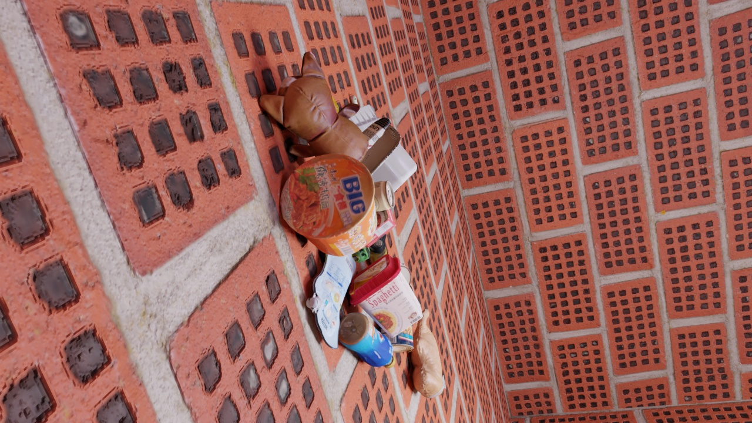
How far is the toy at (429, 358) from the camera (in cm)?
142.6
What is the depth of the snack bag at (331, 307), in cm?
94.1
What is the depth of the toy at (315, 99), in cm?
90.4
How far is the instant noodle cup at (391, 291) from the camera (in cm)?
104.7
